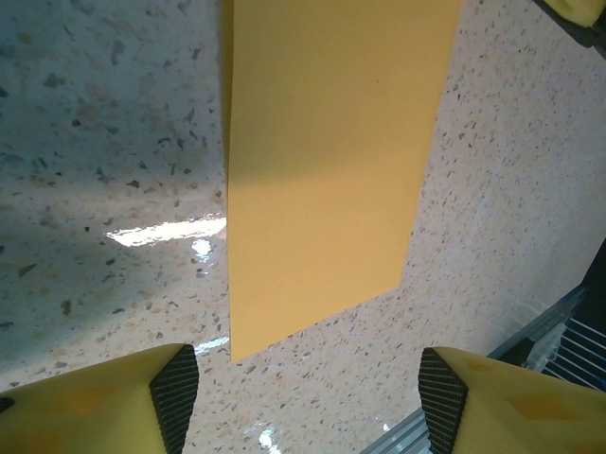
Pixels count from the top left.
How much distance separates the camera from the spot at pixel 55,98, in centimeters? Its depth is about 7.3 centimeters.
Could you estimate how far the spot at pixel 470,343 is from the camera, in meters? The depth is 0.322 meters.
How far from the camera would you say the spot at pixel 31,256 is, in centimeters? Approximately 8.2 centimeters.
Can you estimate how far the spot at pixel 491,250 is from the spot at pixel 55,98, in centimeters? It comes to 26.5 centimeters.
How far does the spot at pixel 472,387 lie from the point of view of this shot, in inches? Estimated at 2.6 inches.
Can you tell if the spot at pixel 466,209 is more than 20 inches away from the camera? no
